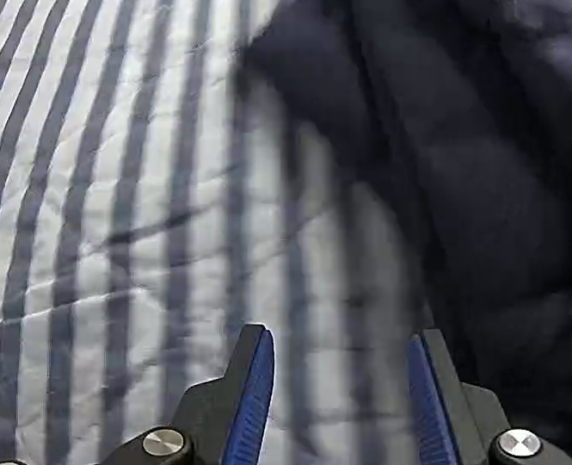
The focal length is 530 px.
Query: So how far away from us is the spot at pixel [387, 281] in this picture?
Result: 19.5 cm
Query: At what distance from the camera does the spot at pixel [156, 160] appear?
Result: 21.6 cm
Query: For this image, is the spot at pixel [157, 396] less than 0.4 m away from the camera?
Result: Yes
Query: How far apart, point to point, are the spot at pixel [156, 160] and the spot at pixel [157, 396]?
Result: 9.6 cm
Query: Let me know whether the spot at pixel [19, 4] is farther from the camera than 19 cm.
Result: Yes
